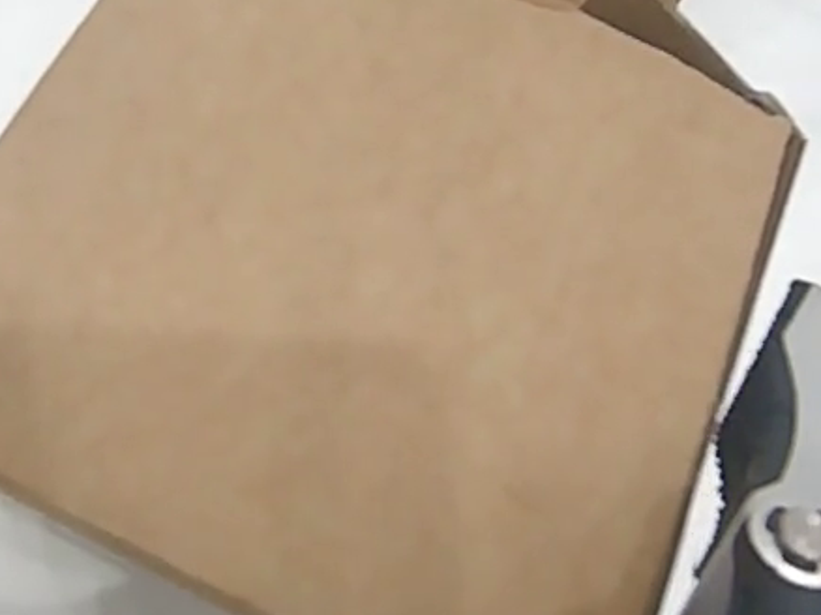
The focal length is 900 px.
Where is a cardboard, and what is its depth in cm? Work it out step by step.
Position in the image: (347, 284)
Edge pixels: (60, 58), (719, 397)
Apparent size = √((719 - 60)² + (397 - 58)²) = 741 px
Physical size ≈ 8.3 cm
Depth = focal length × physical size / apparent size = 900 × 8.3 / 741 = 10.1 cm
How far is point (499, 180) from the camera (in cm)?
10.3
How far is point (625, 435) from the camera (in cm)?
9.7
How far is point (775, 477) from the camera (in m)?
0.09
